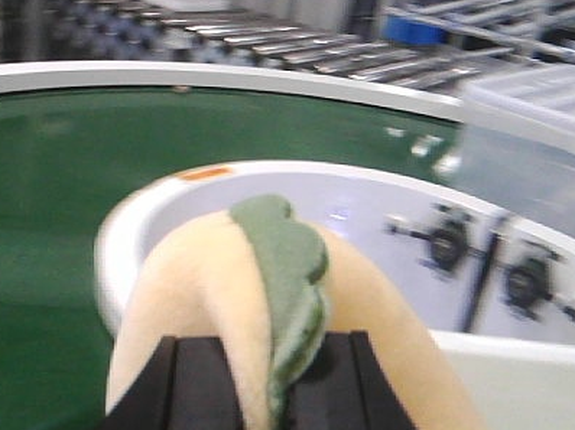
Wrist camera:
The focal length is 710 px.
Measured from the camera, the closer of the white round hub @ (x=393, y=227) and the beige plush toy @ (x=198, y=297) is the beige plush toy.
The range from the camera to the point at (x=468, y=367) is 12.8 inches.
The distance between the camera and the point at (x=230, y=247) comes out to 5.0 inches.
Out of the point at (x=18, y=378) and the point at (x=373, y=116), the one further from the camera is the point at (x=373, y=116).
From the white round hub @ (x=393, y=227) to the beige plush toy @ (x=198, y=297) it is 36.4 inches.
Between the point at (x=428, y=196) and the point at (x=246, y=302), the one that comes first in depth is the point at (x=246, y=302).
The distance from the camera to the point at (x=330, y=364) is 4.3 inches.
